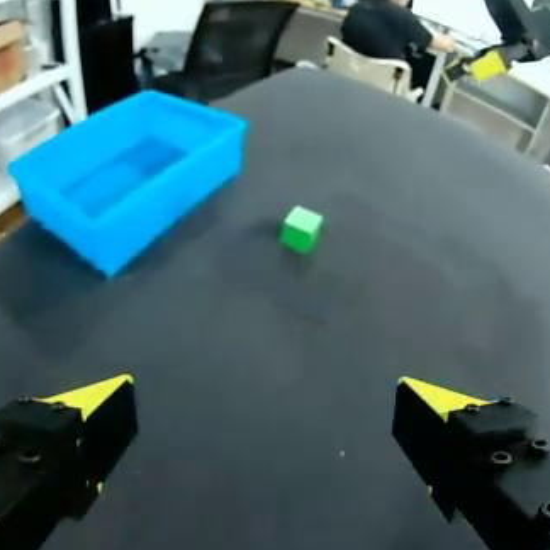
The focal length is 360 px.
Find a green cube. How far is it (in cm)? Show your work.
Location: (301, 228)
Edge pixels: (292, 250), (308, 209)
Span in pixels = √((308 − 292)² + (250 − 209)²) = 44 px
Physical span ≈ 4.4 cm
Distance from the camera = focal length × physical span ÷ span in pixels = 360 × 4.4 ÷ 44 = 36.0 cm
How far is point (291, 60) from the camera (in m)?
2.777
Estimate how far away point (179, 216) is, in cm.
37.0
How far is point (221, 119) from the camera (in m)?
0.401
